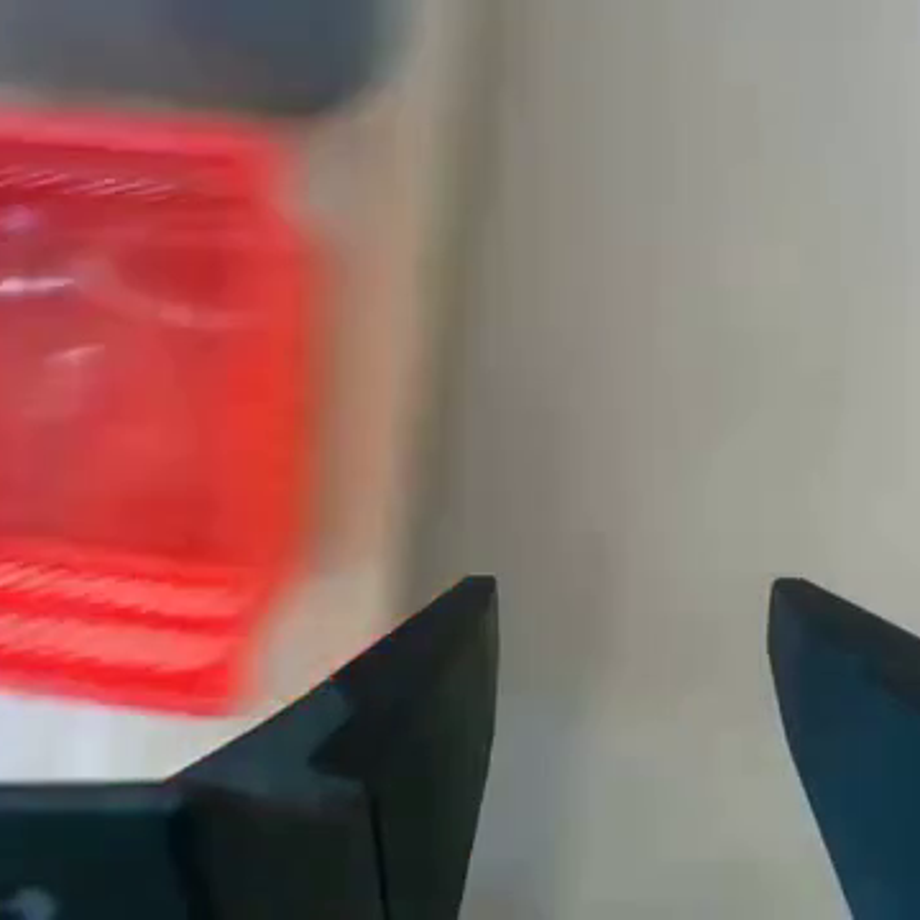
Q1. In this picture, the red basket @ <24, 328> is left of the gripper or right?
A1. left

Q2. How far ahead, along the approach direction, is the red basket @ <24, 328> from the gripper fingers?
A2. 135 mm along the approach axis.

